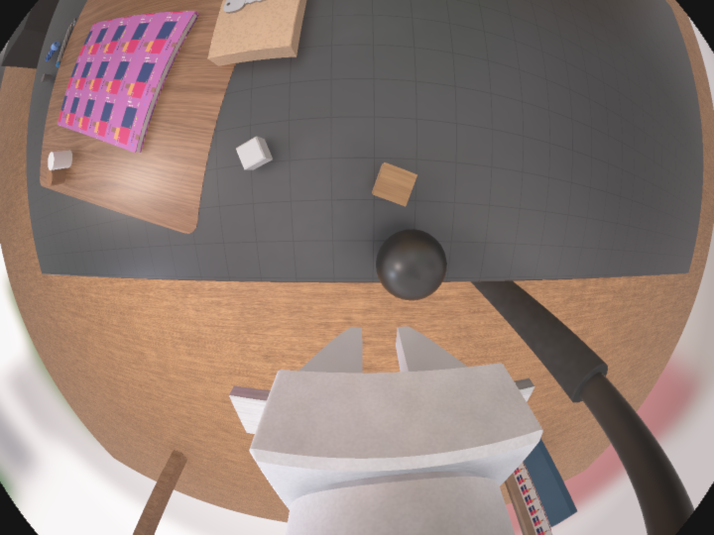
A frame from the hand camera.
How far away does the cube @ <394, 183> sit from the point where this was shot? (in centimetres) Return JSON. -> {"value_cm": 18.3}
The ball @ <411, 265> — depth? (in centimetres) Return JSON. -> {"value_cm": 17.5}
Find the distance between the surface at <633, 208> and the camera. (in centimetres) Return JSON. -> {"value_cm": 20.1}
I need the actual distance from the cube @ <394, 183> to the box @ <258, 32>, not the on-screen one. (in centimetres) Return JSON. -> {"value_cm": 17.6}
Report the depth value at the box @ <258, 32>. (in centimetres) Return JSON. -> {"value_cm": 13.9}
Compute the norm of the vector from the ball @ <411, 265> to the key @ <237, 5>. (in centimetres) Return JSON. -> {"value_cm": 27.1}
